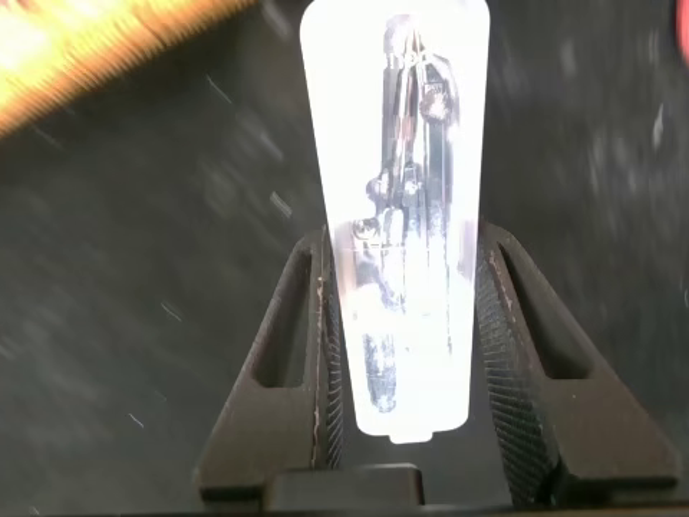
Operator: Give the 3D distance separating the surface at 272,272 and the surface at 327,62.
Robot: 0.152 meters
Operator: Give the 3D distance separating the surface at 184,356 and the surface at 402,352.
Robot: 0.165 meters
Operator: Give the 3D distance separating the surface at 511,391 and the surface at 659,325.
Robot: 0.212 meters
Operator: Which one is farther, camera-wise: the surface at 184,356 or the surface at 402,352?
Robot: The surface at 184,356
